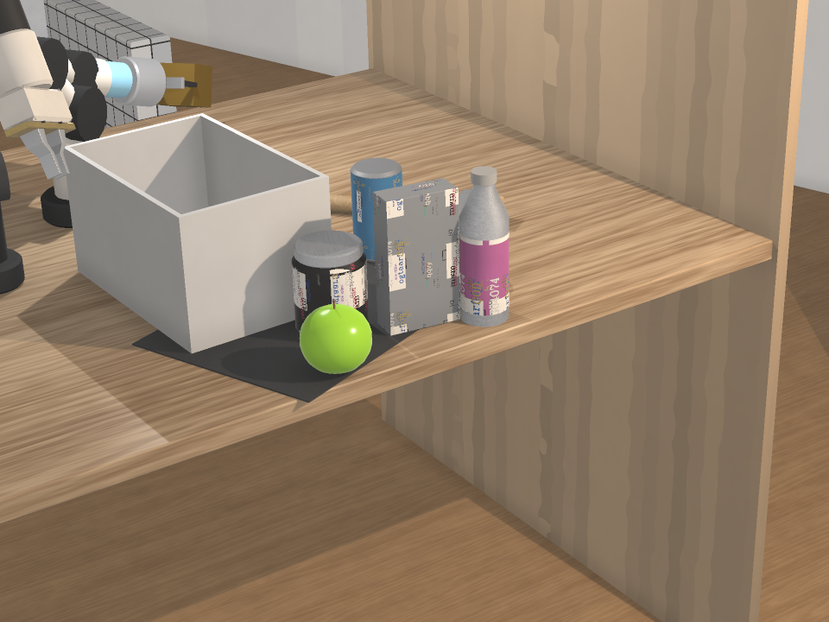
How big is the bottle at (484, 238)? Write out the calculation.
Real size ≈ 19.2 cm
Opposite edges: (484, 166), (484, 326)
Size in pixels = 326 − 166 = 160 px
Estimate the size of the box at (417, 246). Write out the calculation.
Real size ≈ 17.5 cm
Opposite edges: (415, 183), (420, 328)
Size in pixels = √((420 − 415)² + (328 − 183)²) = 145 px
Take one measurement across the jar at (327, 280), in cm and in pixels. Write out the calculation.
Real size ≈ 8.6 cm
Opposite edges: (292, 282), (366, 278)
Size in pixels = √((366 − 292)² + (282 − 278)²) = 74 px
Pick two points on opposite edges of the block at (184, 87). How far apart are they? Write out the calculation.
Real size ≈ 6.5 cm
Opposite edges: (184, 106), (185, 63)
Size in pixels = √((185 − 184)² + (106 − 63)²) = 43 px
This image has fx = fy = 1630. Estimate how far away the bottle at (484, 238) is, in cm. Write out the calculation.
Depth = focal length × real size / size in pixels = 1630 × 19.2 / 160 = 195.6 cm
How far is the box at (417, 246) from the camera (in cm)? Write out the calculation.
Depth = focal length × real size / size in pixels = 1630 × 17.5 / 145 = 196.7 cm
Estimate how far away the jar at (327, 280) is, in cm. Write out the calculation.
Depth = focal length × real size / size in pixels = 1630 × 8.6 / 74 = 189.4 cm
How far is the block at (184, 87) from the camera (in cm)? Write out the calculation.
Depth = focal length × real size / size in pixels = 1630 × 6.5 / 43 = 246.4 cm
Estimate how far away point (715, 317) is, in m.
2.29
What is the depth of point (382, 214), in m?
1.86
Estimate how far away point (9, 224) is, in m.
2.27
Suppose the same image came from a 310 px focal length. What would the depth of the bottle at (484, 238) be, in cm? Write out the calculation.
Depth = focal length × real size / size in pixels = 310 × 19.2 / 160 = 37.2 cm
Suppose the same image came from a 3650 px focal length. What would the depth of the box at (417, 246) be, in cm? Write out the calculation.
Depth = focal length × real size / size in pixels = 3650 × 17.5 / 145 = 440.5 cm
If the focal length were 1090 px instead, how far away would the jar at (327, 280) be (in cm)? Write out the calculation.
Depth = focal length × real size / size in pixels = 1090 × 8.6 / 74 = 126.7 cm
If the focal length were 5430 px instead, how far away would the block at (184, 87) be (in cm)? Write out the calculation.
Depth = focal length × real size / size in pixels = 5430 × 6.5 / 43 = 820.8 cm
